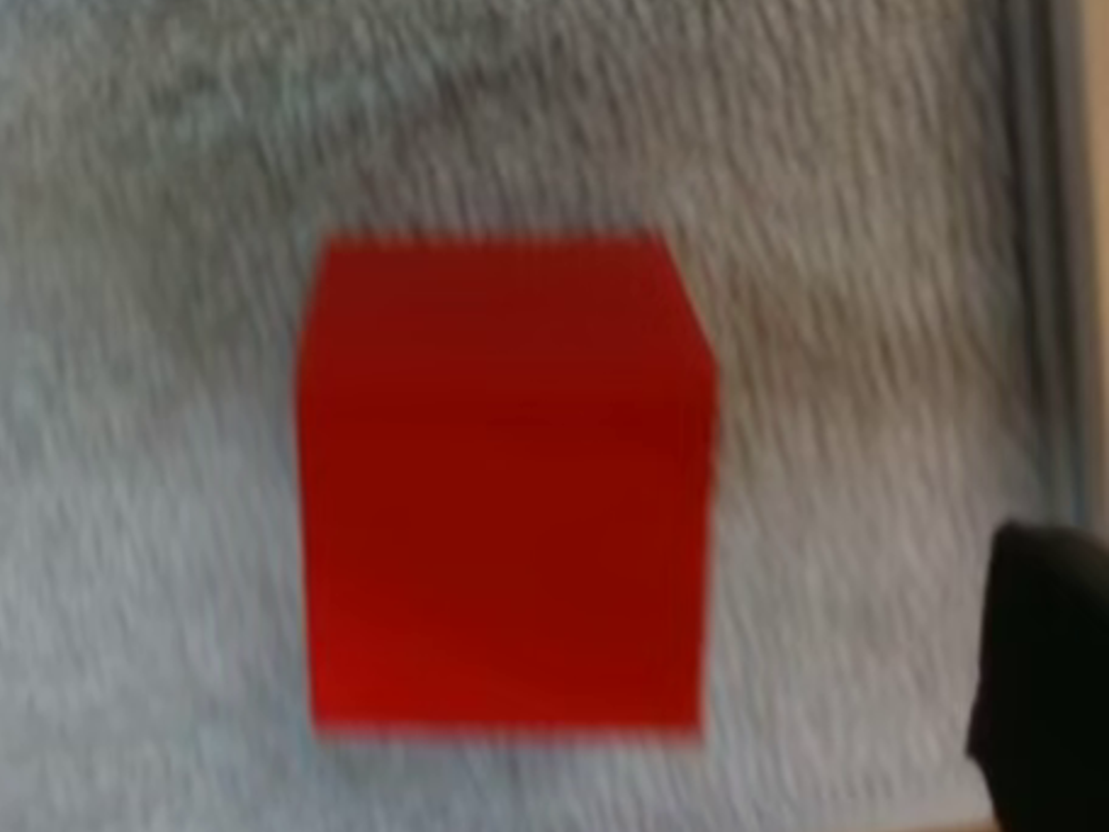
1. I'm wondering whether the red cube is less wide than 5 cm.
yes
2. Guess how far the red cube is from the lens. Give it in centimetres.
roughly 12.9 cm
